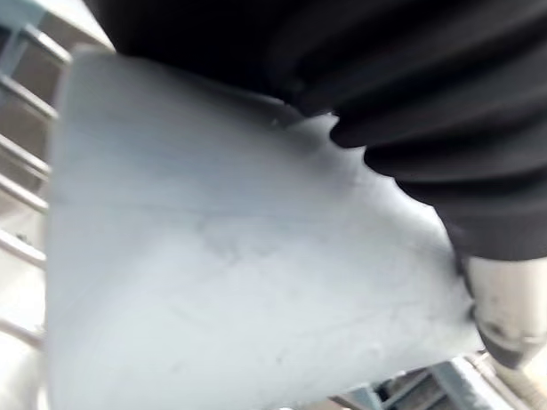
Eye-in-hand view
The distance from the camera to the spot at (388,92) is 60 mm.
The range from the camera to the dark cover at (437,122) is 58 mm.
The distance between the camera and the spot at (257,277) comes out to 67 mm.
